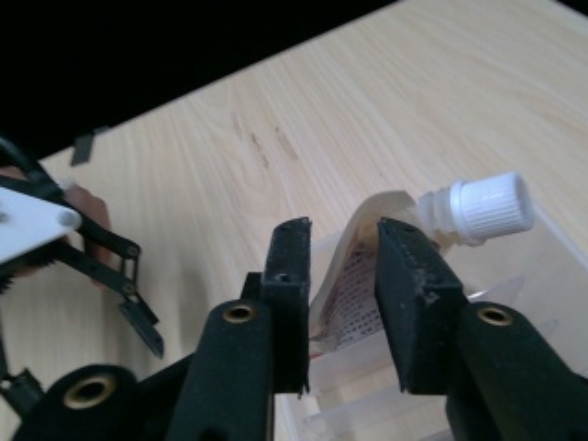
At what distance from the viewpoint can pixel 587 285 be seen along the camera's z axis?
0.543 ft

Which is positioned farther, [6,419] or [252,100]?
[252,100]

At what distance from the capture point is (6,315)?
336 mm

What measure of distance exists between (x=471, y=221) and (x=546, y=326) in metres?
0.124

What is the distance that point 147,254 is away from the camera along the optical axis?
338 millimetres

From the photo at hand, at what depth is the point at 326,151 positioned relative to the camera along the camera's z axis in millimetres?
356

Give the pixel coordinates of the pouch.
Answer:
[348, 276]

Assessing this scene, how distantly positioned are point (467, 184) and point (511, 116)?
0.883 feet

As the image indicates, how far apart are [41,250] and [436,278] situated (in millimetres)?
215

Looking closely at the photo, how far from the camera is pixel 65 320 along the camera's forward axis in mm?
320

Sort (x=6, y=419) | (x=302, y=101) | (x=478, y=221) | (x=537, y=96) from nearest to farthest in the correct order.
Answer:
(x=478, y=221), (x=6, y=419), (x=537, y=96), (x=302, y=101)

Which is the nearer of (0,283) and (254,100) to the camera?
(0,283)

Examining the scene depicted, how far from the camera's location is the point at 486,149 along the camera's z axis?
1.045ft

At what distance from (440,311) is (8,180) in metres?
0.206

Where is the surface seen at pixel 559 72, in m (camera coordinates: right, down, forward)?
(0.236, -0.132, 0.347)

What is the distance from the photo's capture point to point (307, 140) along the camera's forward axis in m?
0.369

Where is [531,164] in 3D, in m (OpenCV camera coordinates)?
(0.184, -0.043, 0.302)

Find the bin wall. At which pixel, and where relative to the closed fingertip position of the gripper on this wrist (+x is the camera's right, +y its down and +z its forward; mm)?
(559, 304), offset (113, 31, 71)

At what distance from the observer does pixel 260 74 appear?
445mm
